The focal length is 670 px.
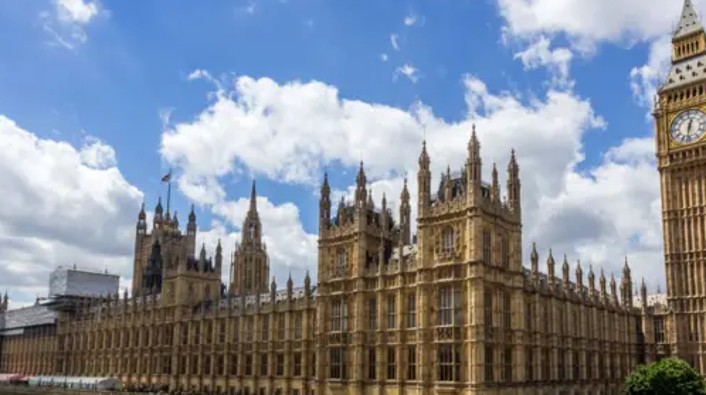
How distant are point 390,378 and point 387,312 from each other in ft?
21.4

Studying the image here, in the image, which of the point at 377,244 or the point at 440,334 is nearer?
the point at 440,334

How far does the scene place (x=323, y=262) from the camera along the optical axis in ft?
248

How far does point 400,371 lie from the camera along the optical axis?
65034mm

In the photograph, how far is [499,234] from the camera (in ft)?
213

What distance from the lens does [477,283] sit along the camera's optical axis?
5996 centimetres

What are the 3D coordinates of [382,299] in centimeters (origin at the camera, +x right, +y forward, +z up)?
(295, 6793, -1038)

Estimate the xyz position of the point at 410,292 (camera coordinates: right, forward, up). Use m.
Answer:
(5.70, 66.60, -9.47)

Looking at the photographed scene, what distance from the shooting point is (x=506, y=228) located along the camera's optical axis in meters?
66.6

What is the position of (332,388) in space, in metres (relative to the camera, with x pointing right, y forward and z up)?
(-2.18, 70.96, -20.35)

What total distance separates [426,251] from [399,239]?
12235 mm

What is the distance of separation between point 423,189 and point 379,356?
681 inches

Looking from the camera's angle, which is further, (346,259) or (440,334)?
(346,259)

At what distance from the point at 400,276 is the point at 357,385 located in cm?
1197

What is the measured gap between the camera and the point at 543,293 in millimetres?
72411

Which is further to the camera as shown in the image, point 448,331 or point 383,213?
point 383,213

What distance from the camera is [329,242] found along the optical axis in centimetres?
7543

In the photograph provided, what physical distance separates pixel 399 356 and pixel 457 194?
54.9 feet

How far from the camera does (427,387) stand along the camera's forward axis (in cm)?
6216

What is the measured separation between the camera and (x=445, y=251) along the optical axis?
6419cm

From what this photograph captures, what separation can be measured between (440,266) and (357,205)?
13511 mm
